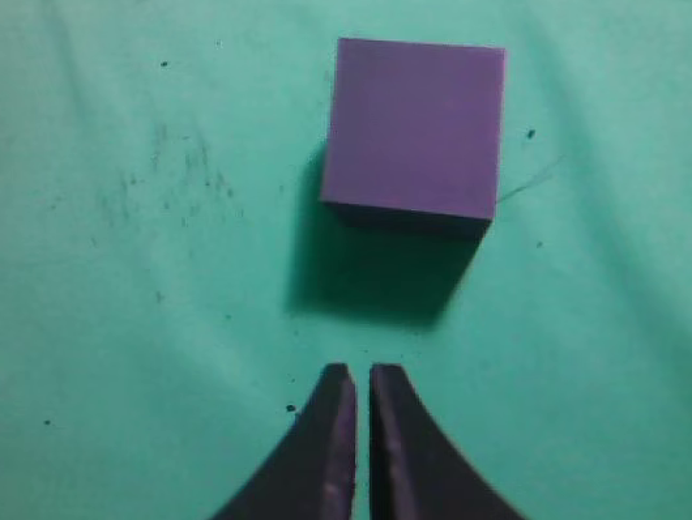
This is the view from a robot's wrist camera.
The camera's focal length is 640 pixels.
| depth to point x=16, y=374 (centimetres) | 27.4 |
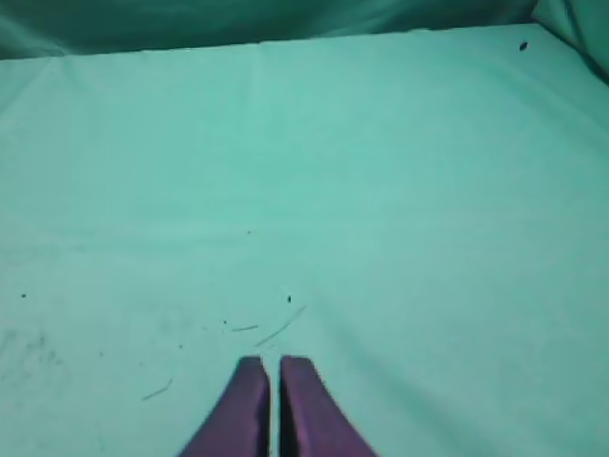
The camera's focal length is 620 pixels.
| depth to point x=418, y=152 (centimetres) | 43.9 |
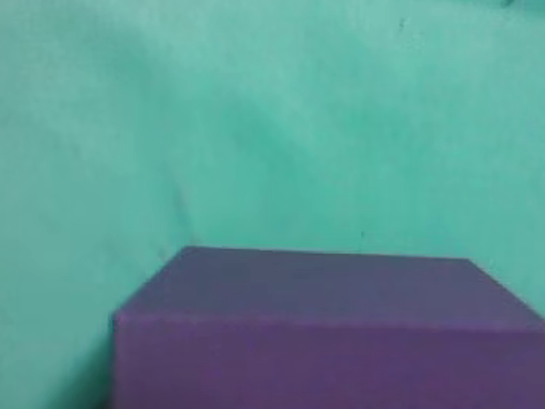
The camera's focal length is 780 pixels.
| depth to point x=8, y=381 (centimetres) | 17.3 |
